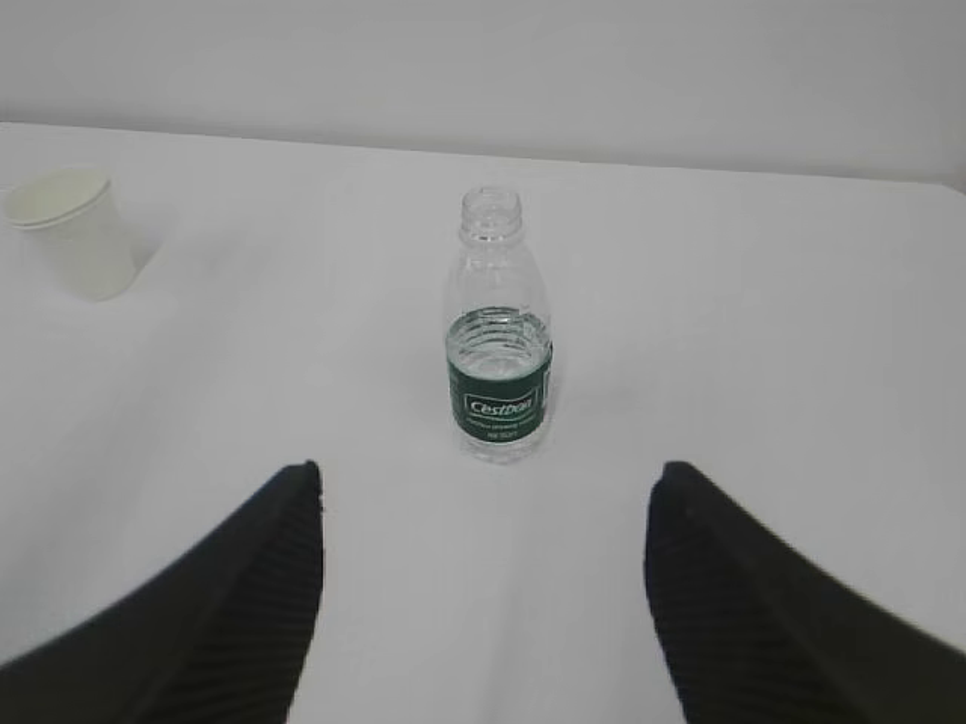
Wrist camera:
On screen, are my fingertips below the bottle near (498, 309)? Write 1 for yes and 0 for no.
1
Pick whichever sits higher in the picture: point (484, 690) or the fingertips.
the fingertips
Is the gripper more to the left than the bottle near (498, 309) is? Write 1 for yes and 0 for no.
1
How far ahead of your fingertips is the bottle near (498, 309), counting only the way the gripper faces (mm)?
252 millimetres
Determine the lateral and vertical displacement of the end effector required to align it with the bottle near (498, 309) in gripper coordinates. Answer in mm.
15 millimetres to the right / 73 millimetres down
